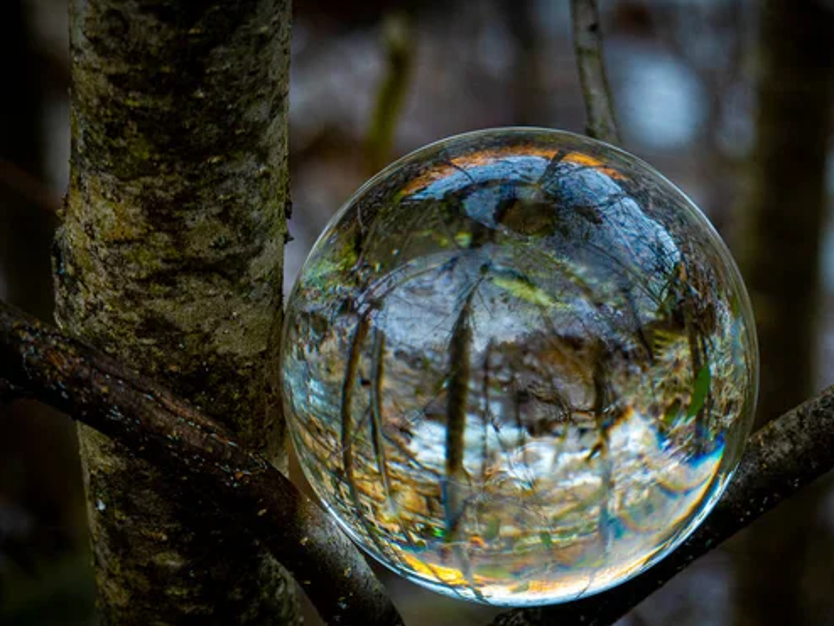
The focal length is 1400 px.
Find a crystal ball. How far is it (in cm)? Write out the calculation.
Location: (519, 365)
Edge pixels: (461, 598), (576, 135)
Span in pixels = sqrt((576 - 461)**2 + (598 - 135)**2) = 477 px
Actual span ~ 8.0 cm
Distance = focal length * actual span / span in pixels = 1400 * 8.0 / 477 = 23.5 cm
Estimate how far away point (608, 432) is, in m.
0.232
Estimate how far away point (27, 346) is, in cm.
21.4
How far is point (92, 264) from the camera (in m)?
0.243
